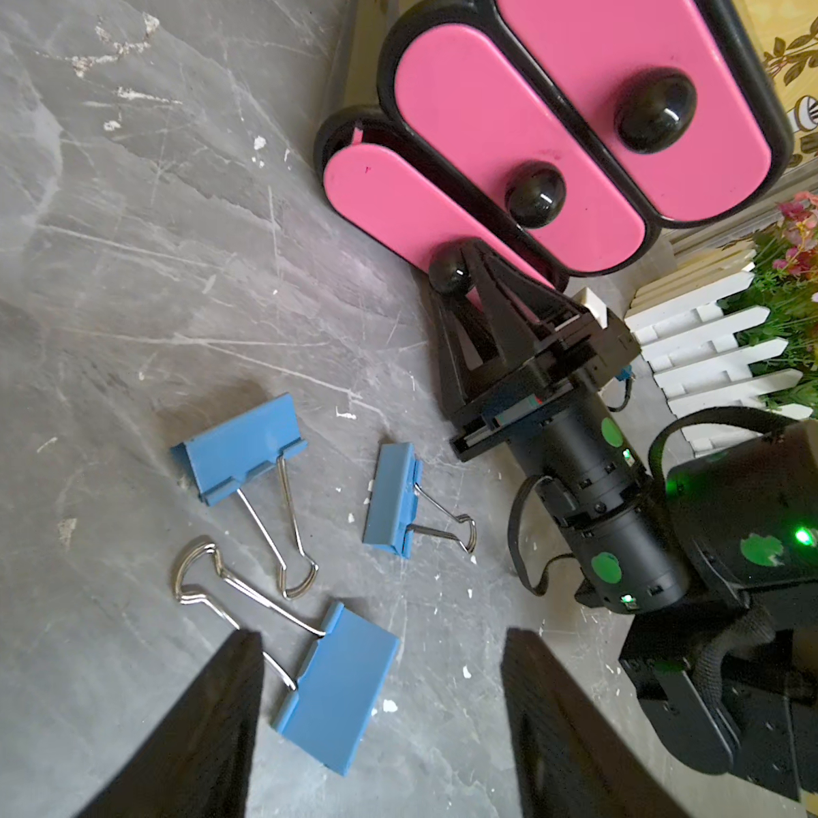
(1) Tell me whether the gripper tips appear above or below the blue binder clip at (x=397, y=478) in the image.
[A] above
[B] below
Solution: B
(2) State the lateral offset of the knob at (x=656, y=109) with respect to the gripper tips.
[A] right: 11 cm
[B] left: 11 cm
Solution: A
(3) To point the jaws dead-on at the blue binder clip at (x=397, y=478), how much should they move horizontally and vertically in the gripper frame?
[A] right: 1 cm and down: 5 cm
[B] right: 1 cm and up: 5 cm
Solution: A
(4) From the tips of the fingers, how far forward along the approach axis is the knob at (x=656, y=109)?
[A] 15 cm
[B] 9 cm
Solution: A
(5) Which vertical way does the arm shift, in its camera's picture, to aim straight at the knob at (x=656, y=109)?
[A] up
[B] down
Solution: A
